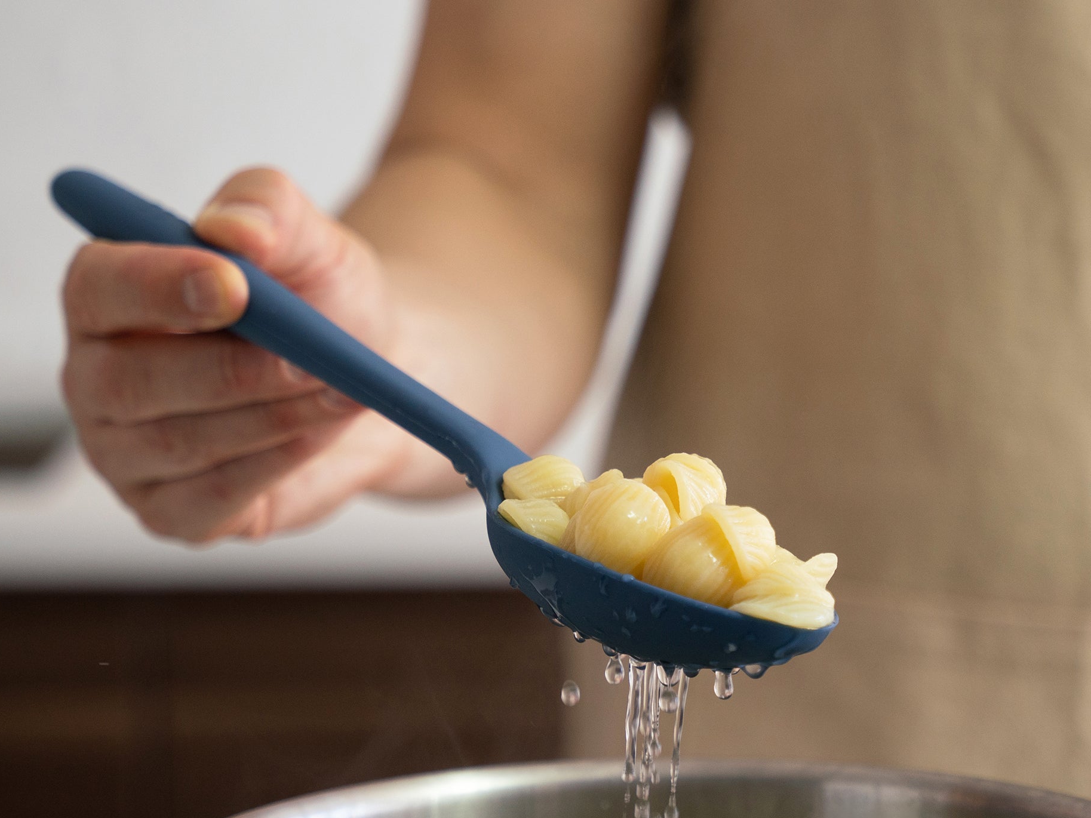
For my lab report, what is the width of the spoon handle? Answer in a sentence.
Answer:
To fit around the spoon handle, the fingers should spread 0.6 inches.
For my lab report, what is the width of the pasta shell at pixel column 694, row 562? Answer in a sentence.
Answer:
To fit around the pasta shell at pixel column 694, row 562, the fingers should spread 0.9 inches.
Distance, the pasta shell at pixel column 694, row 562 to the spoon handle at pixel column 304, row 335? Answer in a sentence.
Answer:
The vector from the pasta shell at pixel column 694, row 562 to the spoon handle at pixel column 304, row 335 has a length of 5.7 inches.
